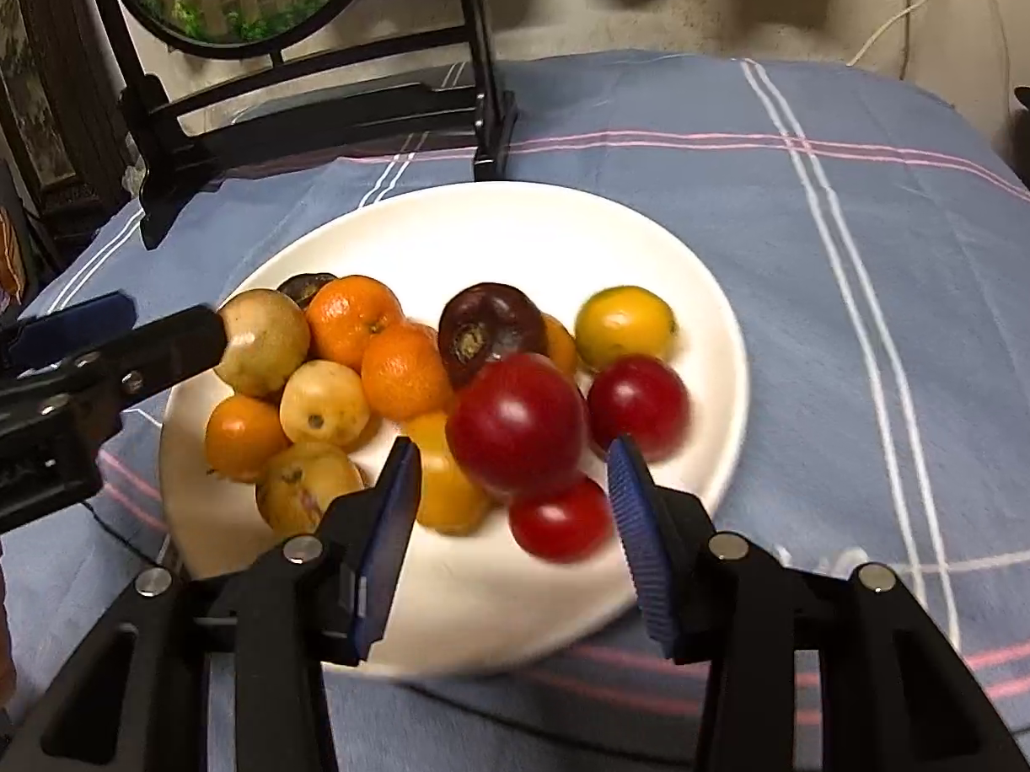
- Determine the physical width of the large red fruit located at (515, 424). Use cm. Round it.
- Roughly 4 centimetres.
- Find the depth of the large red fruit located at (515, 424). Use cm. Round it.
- Looks like 14 centimetres.
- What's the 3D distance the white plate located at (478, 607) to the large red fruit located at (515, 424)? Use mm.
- It comes to 71 millimetres.
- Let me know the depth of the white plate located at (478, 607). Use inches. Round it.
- Depth: 6 inches.
